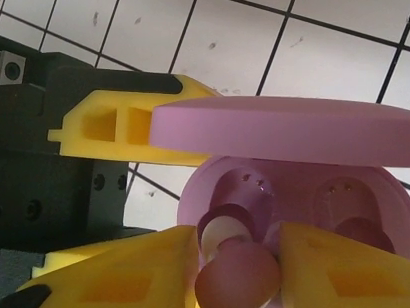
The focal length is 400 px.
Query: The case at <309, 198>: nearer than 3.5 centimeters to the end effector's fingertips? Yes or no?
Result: yes
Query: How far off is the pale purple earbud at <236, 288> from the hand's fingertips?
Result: It's 12 millimeters.
